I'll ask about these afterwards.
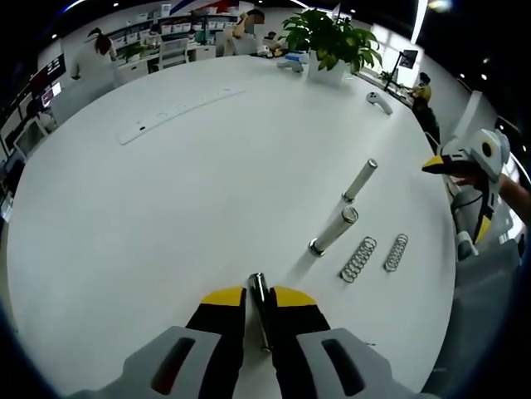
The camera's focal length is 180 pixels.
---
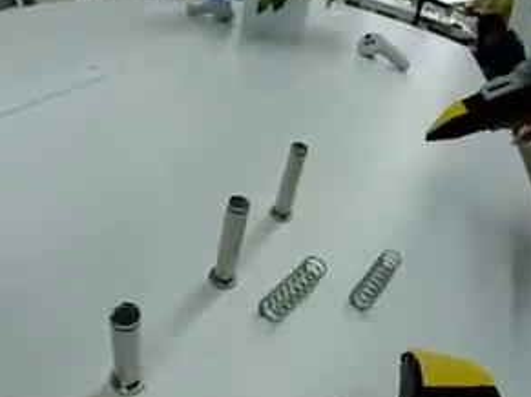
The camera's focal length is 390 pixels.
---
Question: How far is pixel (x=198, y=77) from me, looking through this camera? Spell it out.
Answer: fifty centimetres

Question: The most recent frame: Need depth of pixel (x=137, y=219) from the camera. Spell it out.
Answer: twenty-five centimetres

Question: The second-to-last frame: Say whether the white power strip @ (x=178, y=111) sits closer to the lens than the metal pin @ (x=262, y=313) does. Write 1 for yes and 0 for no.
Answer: 0

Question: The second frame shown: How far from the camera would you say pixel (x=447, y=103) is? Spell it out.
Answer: sixty-four centimetres

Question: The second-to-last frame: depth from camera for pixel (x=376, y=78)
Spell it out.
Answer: two hundred thirty-two centimetres

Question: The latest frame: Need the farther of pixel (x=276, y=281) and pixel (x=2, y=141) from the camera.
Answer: pixel (x=2, y=141)

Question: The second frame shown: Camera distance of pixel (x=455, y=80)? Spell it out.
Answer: eighty-two centimetres

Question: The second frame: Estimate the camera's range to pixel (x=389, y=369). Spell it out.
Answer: twenty centimetres

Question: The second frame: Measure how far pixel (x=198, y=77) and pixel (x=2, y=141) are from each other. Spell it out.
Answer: twenty-eight centimetres

